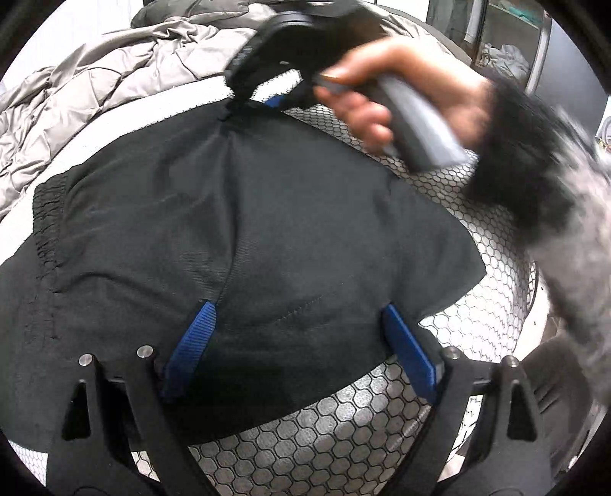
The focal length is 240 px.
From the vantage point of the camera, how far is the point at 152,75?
0.400m

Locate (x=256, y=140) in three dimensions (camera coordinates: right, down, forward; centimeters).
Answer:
(-3.8, -9.1, 19.1)

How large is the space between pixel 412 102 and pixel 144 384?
7.53 inches

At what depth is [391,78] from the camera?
118mm

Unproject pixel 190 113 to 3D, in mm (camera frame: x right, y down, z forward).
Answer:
(-126, -152, 221)

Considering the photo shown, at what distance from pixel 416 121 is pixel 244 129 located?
0.503 feet

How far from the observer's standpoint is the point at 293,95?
181 millimetres

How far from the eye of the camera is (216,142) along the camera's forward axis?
19.8 cm

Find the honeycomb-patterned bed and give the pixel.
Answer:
[344, 431]

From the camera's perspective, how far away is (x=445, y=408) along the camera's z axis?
1.76 inches

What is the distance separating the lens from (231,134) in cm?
20.1

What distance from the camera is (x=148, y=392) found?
5.0 centimetres

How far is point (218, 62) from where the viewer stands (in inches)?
17.76
